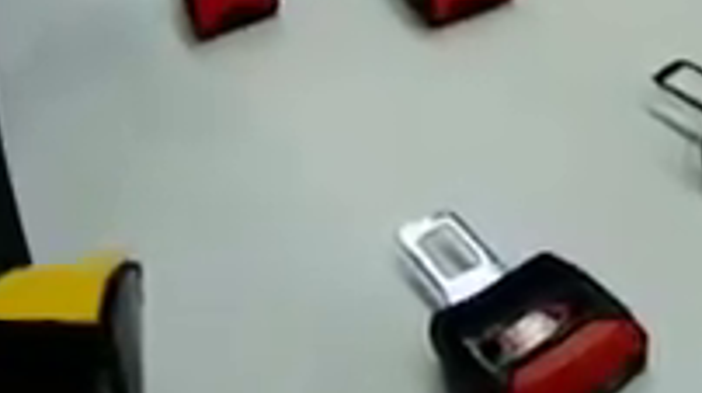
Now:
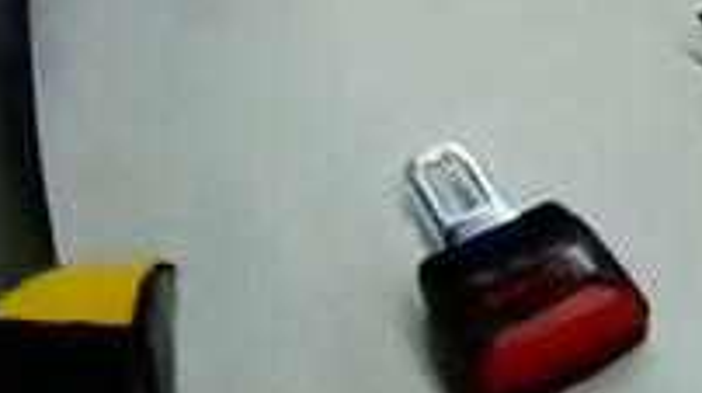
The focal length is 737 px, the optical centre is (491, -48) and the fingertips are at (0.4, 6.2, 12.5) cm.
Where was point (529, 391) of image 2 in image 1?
out of view
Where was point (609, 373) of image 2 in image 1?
out of view
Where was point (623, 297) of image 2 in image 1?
[624, 329]
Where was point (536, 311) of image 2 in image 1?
[547, 350]
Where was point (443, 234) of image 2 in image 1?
[444, 295]
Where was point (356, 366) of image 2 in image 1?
out of view
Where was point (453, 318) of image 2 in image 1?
[469, 365]
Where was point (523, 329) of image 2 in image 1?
[537, 367]
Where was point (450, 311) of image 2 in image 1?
[465, 360]
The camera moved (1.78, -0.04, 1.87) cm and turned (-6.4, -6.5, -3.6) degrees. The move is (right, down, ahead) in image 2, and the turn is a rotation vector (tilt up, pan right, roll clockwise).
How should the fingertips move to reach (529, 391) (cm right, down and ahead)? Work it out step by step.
In image 1: out of view, so can't triangulate
Estimated depth ~ 15.9 cm
Right of the camera ~ 0.9 cm
Down from the camera ~ 10.9 cm
From the fingertips = (right, down, depth) - fingertips = (0.9, 10.9, 15.9) - (0.4, 6.2, 12.5) = (0.5, 4.7, 3.4) cm
Between the fingers? no
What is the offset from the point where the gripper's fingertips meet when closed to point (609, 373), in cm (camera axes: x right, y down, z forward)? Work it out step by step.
In image 1: out of view, so can't triangulate
Estimated depth ~ 17.0 cm
Right of the camera ~ 3.1 cm
Down from the camera ~ 11.1 cm
From the fingertips = (right, down, depth) - fingertips = (3.1, 11.1, 17.0) - (0.4, 6.2, 12.5) = (2.7, 4.9, 4.5) cm
Between the fingers? no
